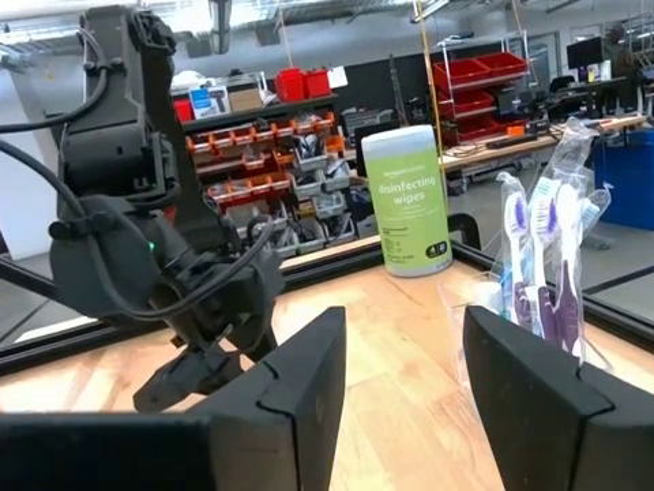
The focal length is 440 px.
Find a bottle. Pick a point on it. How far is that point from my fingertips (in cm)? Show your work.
Where the fingertips would meet: pixel (404, 322), depth ≈ 10.9 cm
Bottle: pixel (408, 199), depth ≈ 62.5 cm
Forward = object depth − fingertip depth = 62.5 − 10.9 = 51.6 cm
Right of the fingertips ≈ 5.5 cm
Down from the fingertips ≈ -8.6 cm
Total distance = √(forward² + right² + down²) = √(51.6² + 5.5² + (-8.6)²) = 52.6 cm
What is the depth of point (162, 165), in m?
0.339
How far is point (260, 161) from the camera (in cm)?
224.2
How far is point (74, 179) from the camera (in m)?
0.323
